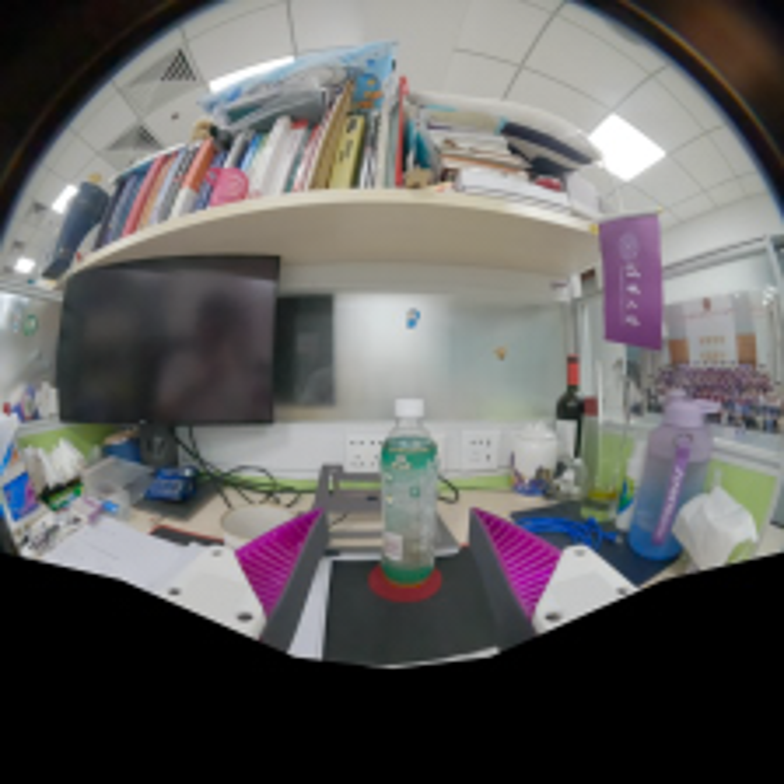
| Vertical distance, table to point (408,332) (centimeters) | 32 |
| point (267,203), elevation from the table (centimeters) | 47 |
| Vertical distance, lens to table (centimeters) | 24 |
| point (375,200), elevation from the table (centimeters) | 47 |
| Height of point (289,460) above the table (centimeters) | 6 |
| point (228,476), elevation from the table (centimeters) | 3 |
